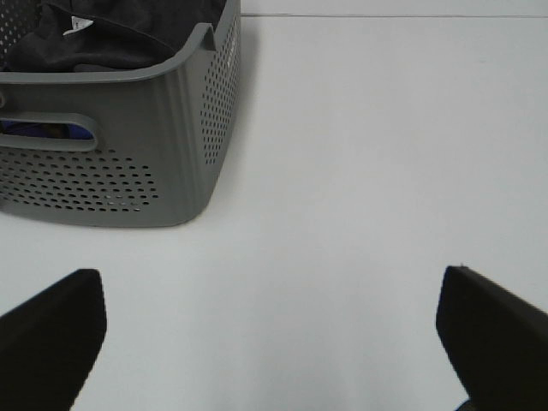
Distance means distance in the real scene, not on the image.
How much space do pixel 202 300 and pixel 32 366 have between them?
0.299 metres

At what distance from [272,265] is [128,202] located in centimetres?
14.6

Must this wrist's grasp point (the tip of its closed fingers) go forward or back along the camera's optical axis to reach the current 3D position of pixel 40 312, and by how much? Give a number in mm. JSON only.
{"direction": "back", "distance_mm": 30}

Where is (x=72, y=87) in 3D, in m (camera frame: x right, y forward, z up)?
(-0.126, 0.270, 0.063)

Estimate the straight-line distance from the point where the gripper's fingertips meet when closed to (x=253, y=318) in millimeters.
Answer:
262

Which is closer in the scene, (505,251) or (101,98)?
(101,98)

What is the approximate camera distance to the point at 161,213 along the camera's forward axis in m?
0.404

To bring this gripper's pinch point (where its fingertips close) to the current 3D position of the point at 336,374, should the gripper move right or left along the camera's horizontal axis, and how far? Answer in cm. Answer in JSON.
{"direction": "right", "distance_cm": 5.2}

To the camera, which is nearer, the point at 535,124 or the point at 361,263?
the point at 361,263

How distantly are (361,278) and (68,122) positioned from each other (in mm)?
277

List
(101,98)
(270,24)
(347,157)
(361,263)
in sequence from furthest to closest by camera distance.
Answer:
1. (270,24)
2. (347,157)
3. (361,263)
4. (101,98)

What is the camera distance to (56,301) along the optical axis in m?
0.095

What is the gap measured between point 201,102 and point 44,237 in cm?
21.1

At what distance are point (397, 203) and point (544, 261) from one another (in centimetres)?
14.5

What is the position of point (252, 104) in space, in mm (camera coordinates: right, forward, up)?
(-26, 548, 107)

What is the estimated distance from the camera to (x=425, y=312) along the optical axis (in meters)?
0.375

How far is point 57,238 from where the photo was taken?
415 millimetres

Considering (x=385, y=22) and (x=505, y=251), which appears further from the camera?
(x=385, y=22)

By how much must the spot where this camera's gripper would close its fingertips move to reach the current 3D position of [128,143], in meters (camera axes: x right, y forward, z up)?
(-0.109, 0.201, 0.065)

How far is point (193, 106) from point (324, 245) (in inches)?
7.27

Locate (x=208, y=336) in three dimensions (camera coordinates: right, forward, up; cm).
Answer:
(-5.4, 35.9, -12.6)

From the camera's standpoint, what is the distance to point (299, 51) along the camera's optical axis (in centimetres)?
62.4

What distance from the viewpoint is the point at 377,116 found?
0.539m

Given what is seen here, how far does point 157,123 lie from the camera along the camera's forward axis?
12.17 inches

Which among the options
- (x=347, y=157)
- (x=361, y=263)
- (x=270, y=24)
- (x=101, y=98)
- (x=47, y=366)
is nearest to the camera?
(x=47, y=366)

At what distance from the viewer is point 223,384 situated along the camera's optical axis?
33.5 cm

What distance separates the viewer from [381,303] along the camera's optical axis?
37.9 centimetres
